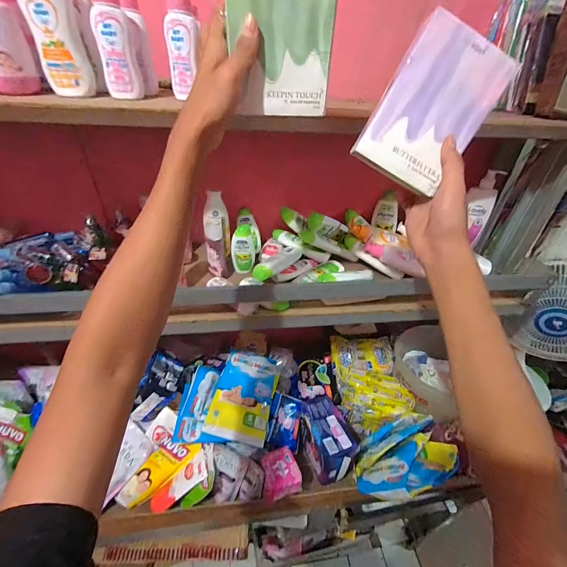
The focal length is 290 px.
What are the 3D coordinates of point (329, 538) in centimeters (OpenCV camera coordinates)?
(15.9, 88.1, 99.6)

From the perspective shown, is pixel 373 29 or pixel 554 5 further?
pixel 373 29

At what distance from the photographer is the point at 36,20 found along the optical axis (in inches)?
14.62

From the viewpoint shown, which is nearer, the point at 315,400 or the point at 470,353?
the point at 470,353

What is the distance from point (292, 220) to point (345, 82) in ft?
1.299

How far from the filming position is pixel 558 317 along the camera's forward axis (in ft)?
2.871

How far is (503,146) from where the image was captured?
80.8 cm

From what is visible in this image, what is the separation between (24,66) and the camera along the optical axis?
39.9cm

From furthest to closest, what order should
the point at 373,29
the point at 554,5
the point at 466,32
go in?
the point at 373,29 > the point at 554,5 > the point at 466,32

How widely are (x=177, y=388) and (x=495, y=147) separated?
109.8 centimetres

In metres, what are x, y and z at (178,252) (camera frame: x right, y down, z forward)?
(-0.111, -0.033, 0.306)

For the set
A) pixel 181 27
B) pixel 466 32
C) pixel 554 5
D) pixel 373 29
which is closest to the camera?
pixel 466 32

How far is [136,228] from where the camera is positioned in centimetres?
28.3

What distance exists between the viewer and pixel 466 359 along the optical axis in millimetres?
313

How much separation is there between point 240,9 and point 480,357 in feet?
1.384

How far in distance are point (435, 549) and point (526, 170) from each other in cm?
143.2

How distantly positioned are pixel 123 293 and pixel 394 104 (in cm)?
34.4

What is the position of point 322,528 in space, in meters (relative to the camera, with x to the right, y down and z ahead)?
(0.134, 0.853, 1.005)

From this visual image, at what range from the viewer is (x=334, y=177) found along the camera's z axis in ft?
2.697

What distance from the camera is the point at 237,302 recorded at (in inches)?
22.76

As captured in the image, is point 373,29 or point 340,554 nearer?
point 373,29

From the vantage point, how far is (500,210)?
2.554ft

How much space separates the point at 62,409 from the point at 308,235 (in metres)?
0.611
